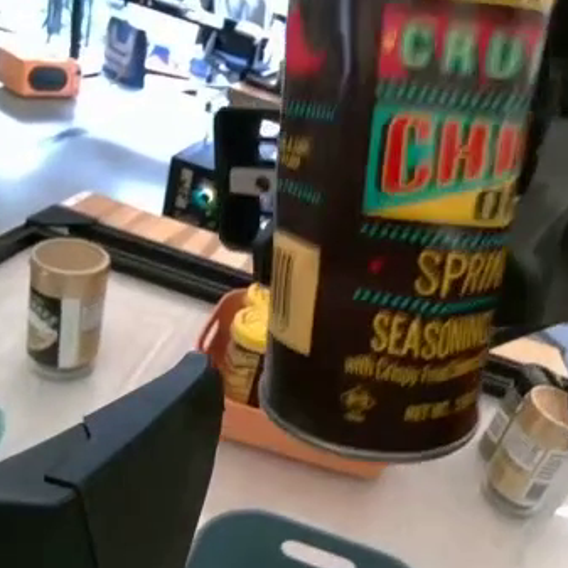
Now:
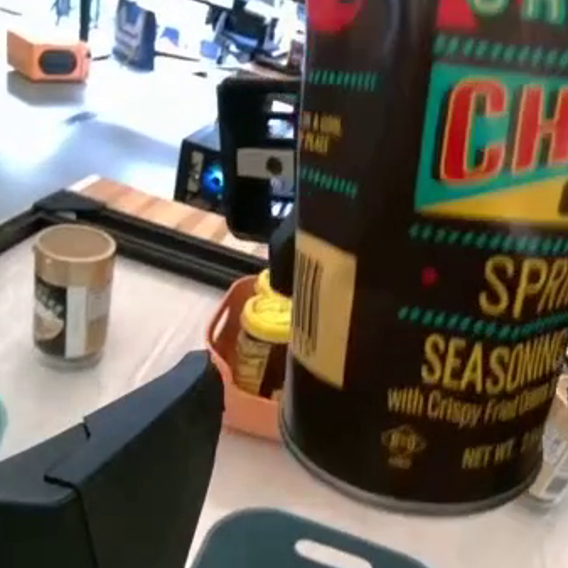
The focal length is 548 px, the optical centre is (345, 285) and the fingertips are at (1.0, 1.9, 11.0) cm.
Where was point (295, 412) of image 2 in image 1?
[273, 380]
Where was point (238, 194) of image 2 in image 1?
[230, 210]
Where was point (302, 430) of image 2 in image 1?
[277, 393]
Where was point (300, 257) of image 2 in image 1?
[277, 250]
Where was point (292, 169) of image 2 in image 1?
[276, 185]
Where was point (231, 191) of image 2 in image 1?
[225, 207]
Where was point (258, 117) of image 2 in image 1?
[250, 141]
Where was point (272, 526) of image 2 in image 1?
[260, 527]
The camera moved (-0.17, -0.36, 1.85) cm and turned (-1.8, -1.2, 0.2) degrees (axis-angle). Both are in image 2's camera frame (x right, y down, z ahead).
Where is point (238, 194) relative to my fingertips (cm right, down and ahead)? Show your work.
Match in image 1: (230, 210)
Lens distortion: small
Without the rotation = (230, 210) rotated by (1.8, 1.2, -0.2) degrees = (241, 193)
Disparity in x = 241 - 238 = 3 px, too small to triangulate
Depth ≈ 19.4 cm
Right of the camera = (x - centre x) × depth / focal length = (238 - 345) × 19.4 / 548 = -3.8 cm
Down from the camera = (y - centre y) × depth / focal length = (194 - 285) × 19.4 / 548 = -3.2 cm
Offset = (right, down, depth) - fingertips = (-3.8, -3.2, 19.4) - (1.0, 1.9, 11.0) = (-4.8, -5.1, 8.4) cm
Between the fingers? no
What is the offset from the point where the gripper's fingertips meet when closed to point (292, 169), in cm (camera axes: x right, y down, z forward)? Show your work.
Match in image 1: (276, 185)
Lens distortion: small
Without the rotation = (276, 185) rotated by (1.8, 1.2, -0.2) degrees = (287, 168)
Disparity in x = 287 - 292 = -5 px, too small to triangulate
Depth ≈ 19.0 cm
Right of the camera = (x - centre x) × depth / focal length = (292 - 345) × 19.0 / 548 = -1.8 cm
Down from the camera = (y - centre y) × depth / focal length = (169 - 285) × 19.0 / 548 = -4.0 cm
Offset = (right, down, depth) - fingertips = (-1.8, -4.0, 19.0) - (1.0, 1.9, 11.0) = (-2.8, -5.9, 8.0) cm
Between the fingers? no
